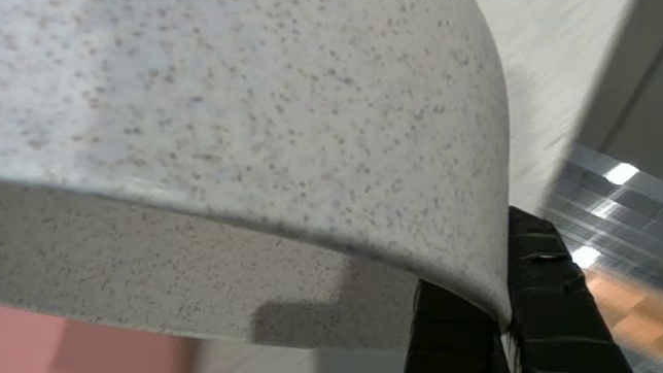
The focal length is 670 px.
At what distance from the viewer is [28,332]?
259mm

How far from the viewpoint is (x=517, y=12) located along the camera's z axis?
0.264m

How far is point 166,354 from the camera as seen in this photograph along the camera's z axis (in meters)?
0.246

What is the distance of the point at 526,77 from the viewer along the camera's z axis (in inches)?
10.06

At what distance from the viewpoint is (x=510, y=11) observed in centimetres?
26.5
